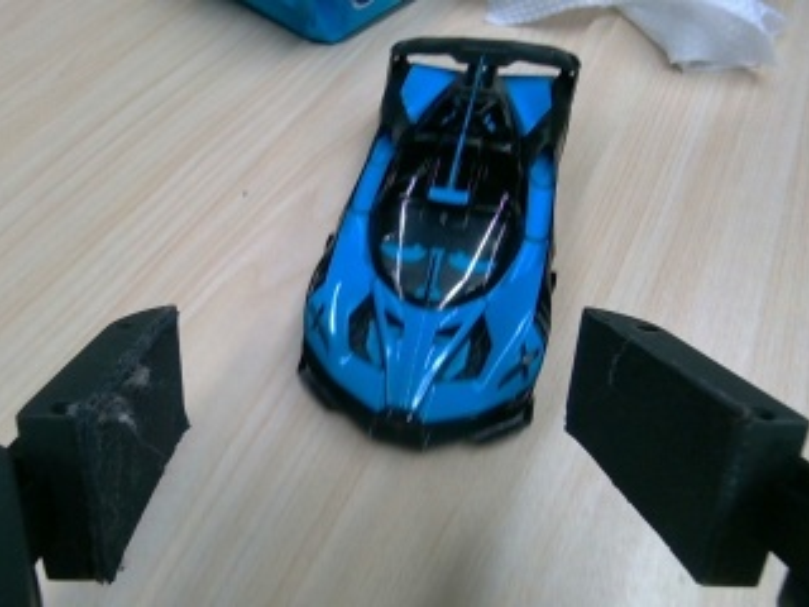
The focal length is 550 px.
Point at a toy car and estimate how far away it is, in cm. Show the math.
Pixel: (428, 312)
Opposite edges: (339, 230), (552, 254)
Span in pixels = √((552 - 339)² + (254 - 230)²) = 214 px
True span ≈ 6.2 cm
Distance from the camera = focal length · true span / span in pixels = 550 · 6.2 / 214 = 15.9 cm
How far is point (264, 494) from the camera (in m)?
0.148
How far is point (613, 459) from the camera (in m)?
0.088
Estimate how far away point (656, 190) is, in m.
0.198
